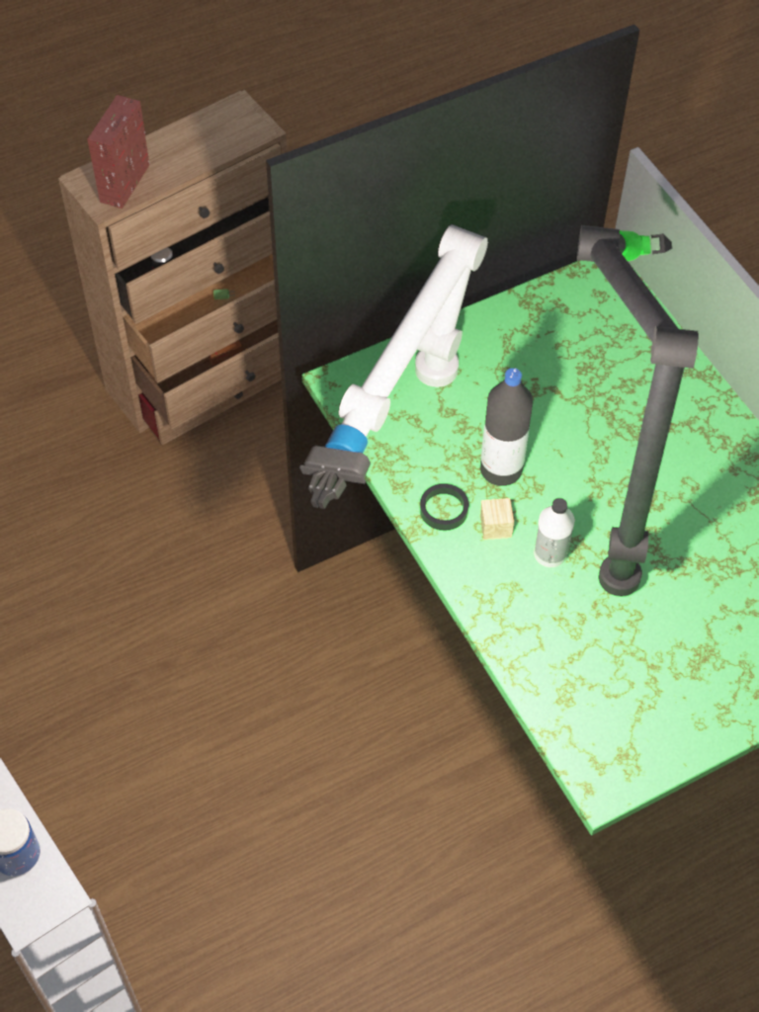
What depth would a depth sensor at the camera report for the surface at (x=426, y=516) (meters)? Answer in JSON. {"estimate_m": 3.14}
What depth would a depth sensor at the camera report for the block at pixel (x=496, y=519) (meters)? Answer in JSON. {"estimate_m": 3.10}
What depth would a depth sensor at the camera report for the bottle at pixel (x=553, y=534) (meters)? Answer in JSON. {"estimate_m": 3.00}
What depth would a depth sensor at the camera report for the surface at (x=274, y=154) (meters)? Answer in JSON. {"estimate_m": 3.90}
